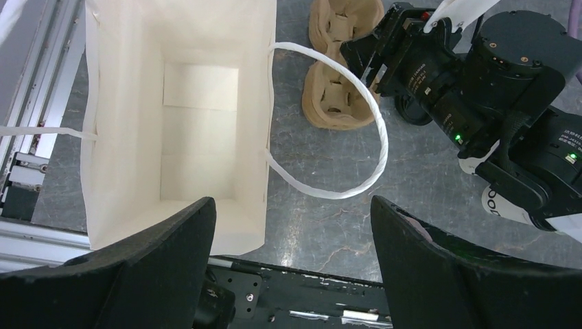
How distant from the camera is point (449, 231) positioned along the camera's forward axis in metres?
0.572

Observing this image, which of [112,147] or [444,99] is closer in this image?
[112,147]

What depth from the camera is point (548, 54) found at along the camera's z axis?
7.69 inches

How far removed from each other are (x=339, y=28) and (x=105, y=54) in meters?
0.365

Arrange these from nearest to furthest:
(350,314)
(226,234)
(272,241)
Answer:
(226,234)
(272,241)
(350,314)

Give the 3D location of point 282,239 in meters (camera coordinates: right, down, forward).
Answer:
(-0.022, 0.121, 0.484)

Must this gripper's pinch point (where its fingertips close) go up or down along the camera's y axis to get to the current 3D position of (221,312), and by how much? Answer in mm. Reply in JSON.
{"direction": "down", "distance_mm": 142}

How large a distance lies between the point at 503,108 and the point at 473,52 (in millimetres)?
54

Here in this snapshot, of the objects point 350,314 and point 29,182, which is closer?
point 29,182

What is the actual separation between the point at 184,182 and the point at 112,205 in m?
0.219

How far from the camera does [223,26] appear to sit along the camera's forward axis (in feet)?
1.083

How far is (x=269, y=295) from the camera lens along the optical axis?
474 millimetres

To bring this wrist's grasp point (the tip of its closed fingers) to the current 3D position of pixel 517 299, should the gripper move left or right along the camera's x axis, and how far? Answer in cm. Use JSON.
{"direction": "right", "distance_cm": 4.1}

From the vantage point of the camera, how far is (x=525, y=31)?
0.205m

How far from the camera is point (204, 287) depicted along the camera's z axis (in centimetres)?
33.1

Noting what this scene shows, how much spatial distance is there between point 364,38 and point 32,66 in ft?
1.503

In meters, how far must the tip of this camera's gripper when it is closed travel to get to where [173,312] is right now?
0.072

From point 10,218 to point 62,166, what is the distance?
0.309 ft

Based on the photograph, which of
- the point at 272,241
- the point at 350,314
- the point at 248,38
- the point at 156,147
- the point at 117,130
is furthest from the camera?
the point at 350,314

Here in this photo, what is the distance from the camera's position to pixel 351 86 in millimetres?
473

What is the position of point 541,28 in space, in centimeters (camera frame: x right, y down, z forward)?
(17.1, -9.5, 20.4)

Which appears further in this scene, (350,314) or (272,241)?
(350,314)

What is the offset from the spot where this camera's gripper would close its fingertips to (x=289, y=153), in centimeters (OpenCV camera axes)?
(-0.8, -3.9, 34.0)

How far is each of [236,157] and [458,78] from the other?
312 mm

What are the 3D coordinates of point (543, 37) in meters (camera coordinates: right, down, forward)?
(0.169, -0.088, 0.201)

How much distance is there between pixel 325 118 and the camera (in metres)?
0.414

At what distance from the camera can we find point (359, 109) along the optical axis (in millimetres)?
457
